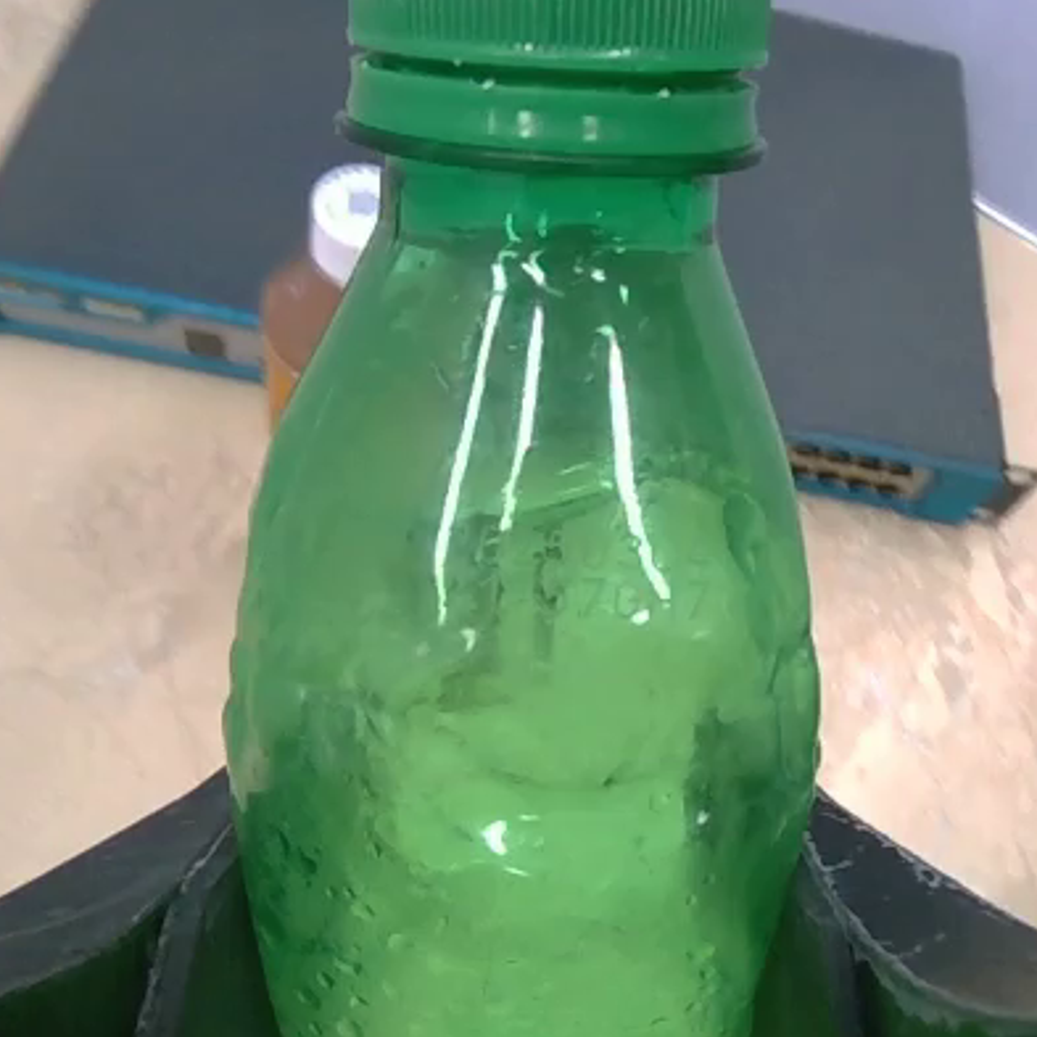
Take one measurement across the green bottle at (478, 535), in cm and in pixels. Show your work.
Real size ≈ 4.3 cm
Opposite edges: (249, 535), (800, 535)
Size in the image = 800 - 249 = 551 px
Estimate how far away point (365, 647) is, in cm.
8.2
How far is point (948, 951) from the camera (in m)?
0.073
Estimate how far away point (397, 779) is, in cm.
8.2
